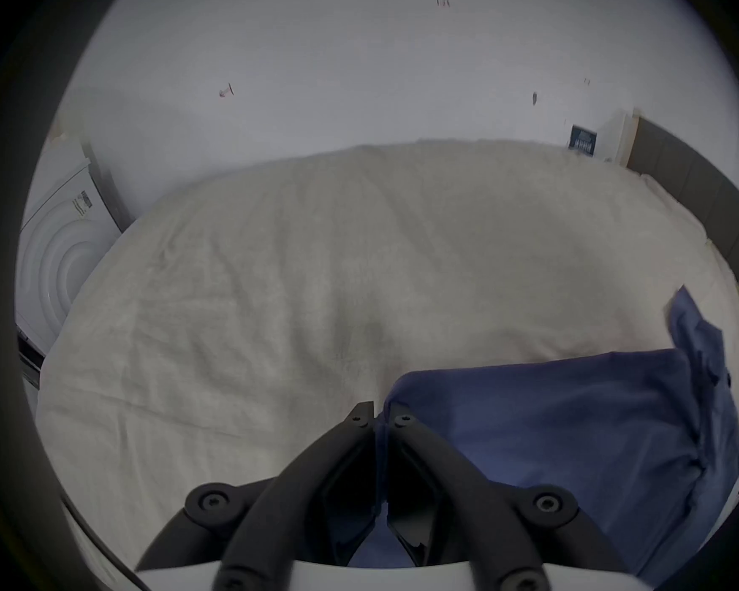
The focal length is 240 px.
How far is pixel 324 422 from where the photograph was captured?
0.143 meters

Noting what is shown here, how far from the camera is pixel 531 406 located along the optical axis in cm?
12.7

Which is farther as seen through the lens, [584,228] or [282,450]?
[584,228]

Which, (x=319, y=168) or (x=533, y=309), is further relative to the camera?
(x=319, y=168)

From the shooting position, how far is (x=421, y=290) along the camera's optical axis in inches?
8.14

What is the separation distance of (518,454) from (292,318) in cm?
20.3

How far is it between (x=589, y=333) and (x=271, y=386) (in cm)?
27.7

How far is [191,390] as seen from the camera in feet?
0.522

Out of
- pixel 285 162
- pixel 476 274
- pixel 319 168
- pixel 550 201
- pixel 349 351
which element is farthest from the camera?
pixel 285 162

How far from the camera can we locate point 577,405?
0.391 ft

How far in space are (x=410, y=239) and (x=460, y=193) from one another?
0.481 ft

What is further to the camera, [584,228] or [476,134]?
[476,134]

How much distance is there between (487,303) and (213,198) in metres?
0.561

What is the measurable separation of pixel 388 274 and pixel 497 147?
0.598 meters

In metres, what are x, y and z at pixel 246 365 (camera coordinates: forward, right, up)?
(0.173, -0.100, -0.056)

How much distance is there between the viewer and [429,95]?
527 mm

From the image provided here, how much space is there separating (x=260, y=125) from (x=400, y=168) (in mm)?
486

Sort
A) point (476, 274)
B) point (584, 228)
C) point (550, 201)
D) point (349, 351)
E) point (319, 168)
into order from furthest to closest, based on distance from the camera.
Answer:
point (319, 168), point (550, 201), point (584, 228), point (476, 274), point (349, 351)

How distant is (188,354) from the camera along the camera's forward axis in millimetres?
182

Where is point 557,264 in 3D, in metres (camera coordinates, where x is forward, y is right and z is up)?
(0.213, 0.210, 0.036)

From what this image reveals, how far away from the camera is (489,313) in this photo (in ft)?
0.603

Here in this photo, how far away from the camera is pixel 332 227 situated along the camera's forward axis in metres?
0.284

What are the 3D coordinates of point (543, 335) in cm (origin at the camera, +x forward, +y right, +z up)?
(16.3, 14.5, -3.3)
